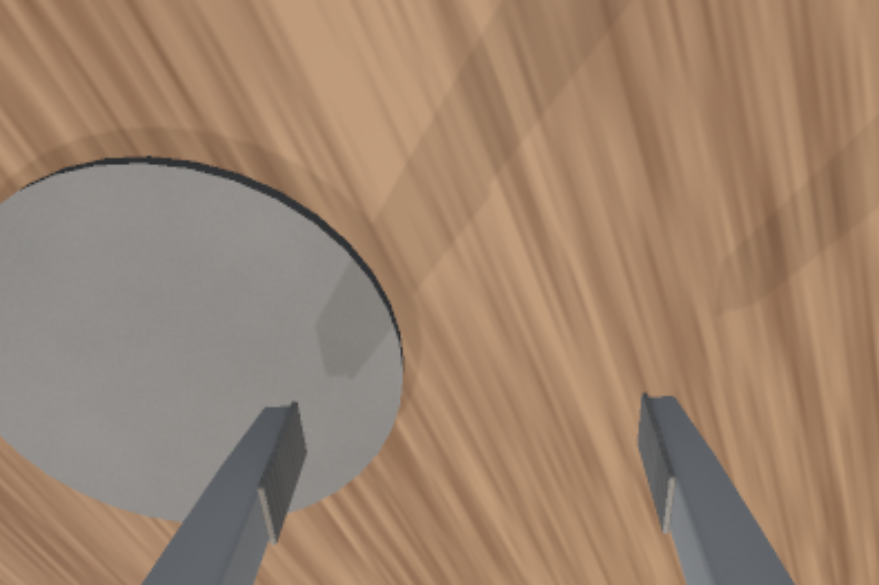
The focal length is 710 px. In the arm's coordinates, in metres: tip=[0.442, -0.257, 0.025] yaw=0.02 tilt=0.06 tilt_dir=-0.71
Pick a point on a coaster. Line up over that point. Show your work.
Coaster: at (170, 330)
Spot straight below the gripper: (469, 380)
Error right in the image ~ -0.060 m
Error up in the image ~ 0.020 m
Image right, in the arm's axes = (cos(yaw), sin(yaw)) = (cos(0.02), sin(0.02)) = (1.000, 0.020)
Image up, in the arm's axes = (-sin(yaw), cos(yaw)) = (-0.020, 1.000)
Move = error right * image right + error up * image up = -0.060 * (1.000, 0.020) + 0.020 * (-0.020, 1.000) = (-0.060, 0.019) m
Goal = tip + move = (0.442, -0.257) + (-0.060, 0.019) = (0.382, -0.238) m
Length of the move = sqrt((-0.060)**2 + 0.019**2) = 0.063 m
Lined up before moving (within 0.02 m)? 0.063 >= 0.02, so no
